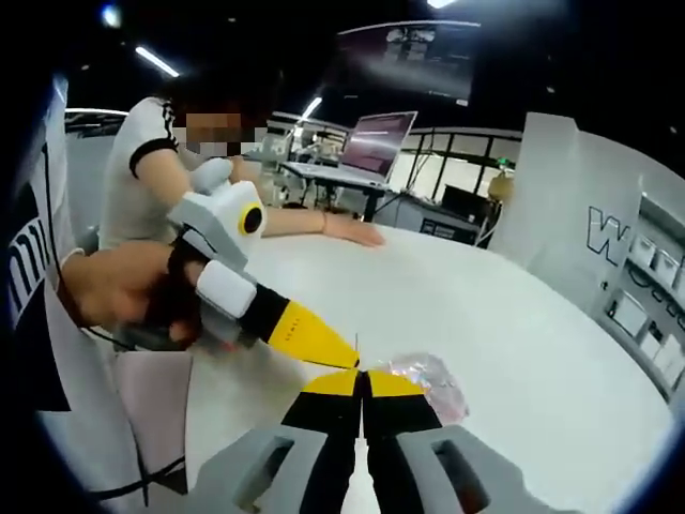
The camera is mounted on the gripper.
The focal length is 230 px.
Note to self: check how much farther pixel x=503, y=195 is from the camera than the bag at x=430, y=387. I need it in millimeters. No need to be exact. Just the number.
2263
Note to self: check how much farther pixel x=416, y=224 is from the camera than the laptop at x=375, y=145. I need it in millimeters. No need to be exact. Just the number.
1588
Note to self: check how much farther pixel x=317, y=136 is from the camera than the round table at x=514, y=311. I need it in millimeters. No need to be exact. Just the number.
4212
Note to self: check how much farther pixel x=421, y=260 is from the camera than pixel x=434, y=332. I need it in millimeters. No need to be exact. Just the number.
245
